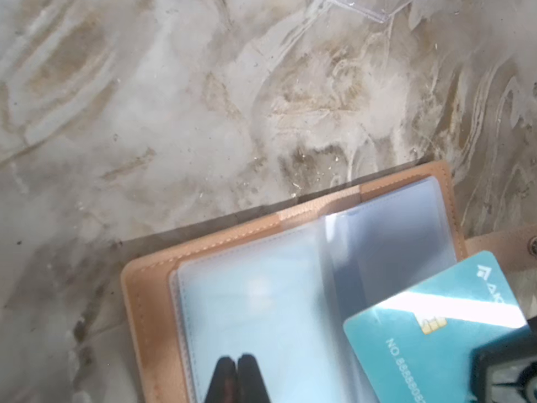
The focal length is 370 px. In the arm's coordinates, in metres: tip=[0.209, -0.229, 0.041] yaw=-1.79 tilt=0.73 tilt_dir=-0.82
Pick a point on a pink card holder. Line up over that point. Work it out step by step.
Pink card holder: pixel (151, 337)
Going straight down, the gripper lands at: (195, 353)
Offset right in the picture ≈ -0.014 m
Offset up in the picture ≈ 0.006 m
Picture right, in the arm's axes = (cos(yaw), sin(yaw)) = (cos(-1.79), sin(-1.79)) = (-0.217, -0.976)
Picture up, in the arm's axes = (-sin(yaw), cos(yaw)) = (0.976, -0.217)
Move = offset right × picture right + offset up × picture up = -0.014 × (-0.217, -0.976) + 0.006 × (0.976, -0.217) = (0.009, 0.012) m
Target = tip + move = (0.209, -0.229) + (0.009, 0.012) = (0.218, -0.217) m
Distance to move = √(0.009² + 0.012²) = 0.015 m
Already lined up (within 0.02 m)? 0.015 < 0.02, so yes
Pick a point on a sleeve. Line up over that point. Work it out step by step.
Sleeve: pixel (257, 308)
Going straight down, the gripper lands at: (195, 353)
Offset right in the picture ≈ 0.022 m
Offset up in the picture ≈ 0.010 m
Picture right, in the arm's axes = (cos(yaw), sin(yaw)) = (cos(-1.79), sin(-1.79)) = (-0.217, -0.976)
Picture up, in the arm's axes = (-sin(yaw), cos(yaw)) = (0.976, -0.217)
Move = offset right × picture right + offset up × picture up = 0.022 × (-0.217, -0.976) + 0.010 × (0.976, -0.217) = (0.005, -0.024) m
Target = tip + move = (0.209, -0.229) + (0.005, -0.024) = (0.214, -0.253) m
Distance to move = √(0.005² + (-0.024)²) = 0.025 m
Already lined up (within 0.02 m)? 0.025 ≥ 0.02, so no
